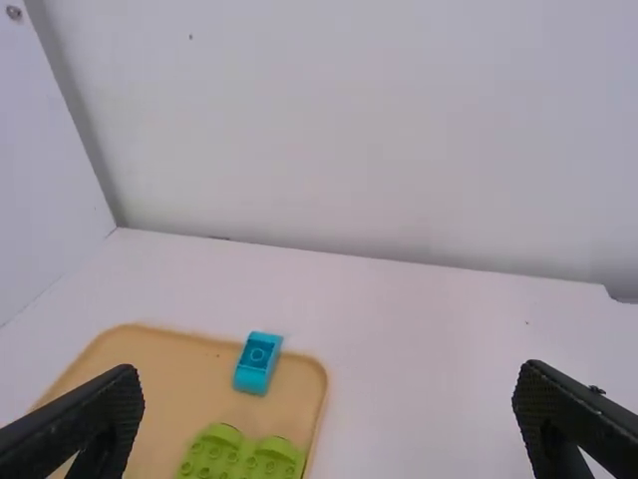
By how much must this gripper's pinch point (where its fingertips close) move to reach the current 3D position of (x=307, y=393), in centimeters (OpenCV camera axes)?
(-2.0, 11.2, 28.3)

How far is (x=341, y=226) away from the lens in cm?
56.3

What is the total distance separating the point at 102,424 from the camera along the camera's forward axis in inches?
3.08

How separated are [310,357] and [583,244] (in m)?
0.376

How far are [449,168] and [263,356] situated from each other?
310 millimetres

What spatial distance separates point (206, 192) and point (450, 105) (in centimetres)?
36.0

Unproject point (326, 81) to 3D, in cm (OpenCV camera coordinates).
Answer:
(-0.1, -18.9, 45.3)

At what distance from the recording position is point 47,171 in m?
0.499

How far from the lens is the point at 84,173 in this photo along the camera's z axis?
1.827 ft

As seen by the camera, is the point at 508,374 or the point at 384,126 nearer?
the point at 508,374

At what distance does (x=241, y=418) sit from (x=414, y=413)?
0.526 ft

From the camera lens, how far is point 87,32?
0.482 meters

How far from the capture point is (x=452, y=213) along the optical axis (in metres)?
0.512

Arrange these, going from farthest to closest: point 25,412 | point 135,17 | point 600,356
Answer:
1. point 135,17
2. point 600,356
3. point 25,412

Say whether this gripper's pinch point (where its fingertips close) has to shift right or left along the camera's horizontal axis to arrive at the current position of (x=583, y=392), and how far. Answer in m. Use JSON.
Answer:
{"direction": "right", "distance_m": 0.049}

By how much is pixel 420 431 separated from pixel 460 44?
38.3cm

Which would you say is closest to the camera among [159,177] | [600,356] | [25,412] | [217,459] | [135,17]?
[217,459]

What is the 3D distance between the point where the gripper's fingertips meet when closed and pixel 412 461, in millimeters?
284

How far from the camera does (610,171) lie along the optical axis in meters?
0.437

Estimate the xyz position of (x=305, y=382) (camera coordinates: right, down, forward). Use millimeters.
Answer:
(-22, 139, 388)

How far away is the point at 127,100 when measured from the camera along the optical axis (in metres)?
0.524

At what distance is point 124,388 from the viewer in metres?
0.087

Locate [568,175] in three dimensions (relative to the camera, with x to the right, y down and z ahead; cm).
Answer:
(28.1, -7.9, 45.0)

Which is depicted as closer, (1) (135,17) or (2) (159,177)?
(1) (135,17)

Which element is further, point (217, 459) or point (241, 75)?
point (241, 75)

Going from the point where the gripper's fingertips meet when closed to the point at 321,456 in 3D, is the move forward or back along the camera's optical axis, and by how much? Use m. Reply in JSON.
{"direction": "forward", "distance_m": 0.237}

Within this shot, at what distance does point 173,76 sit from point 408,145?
30.8cm
